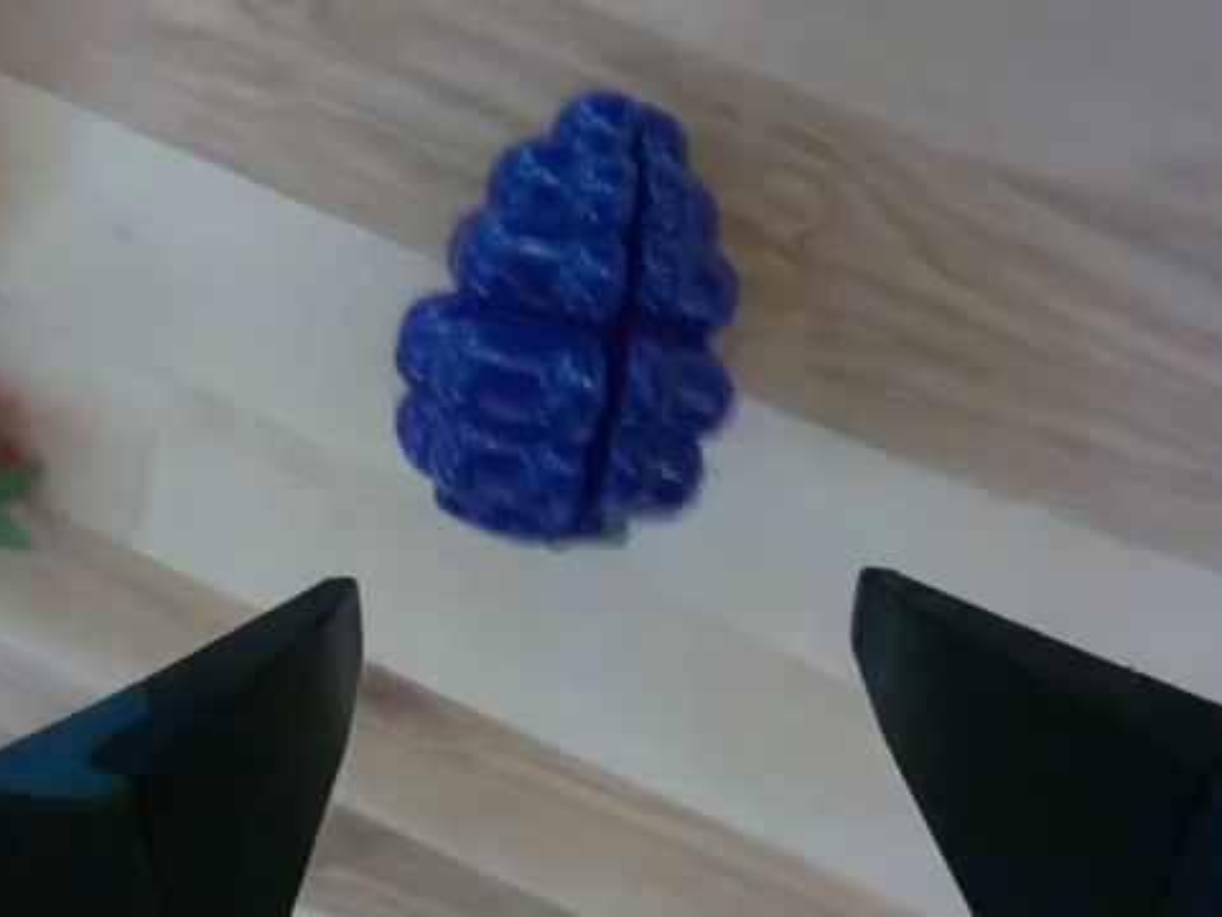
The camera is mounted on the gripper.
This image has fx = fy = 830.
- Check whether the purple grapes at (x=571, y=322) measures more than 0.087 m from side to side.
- No
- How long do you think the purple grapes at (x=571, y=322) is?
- About 6.2 cm
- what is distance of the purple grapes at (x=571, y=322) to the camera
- About 10.6 cm
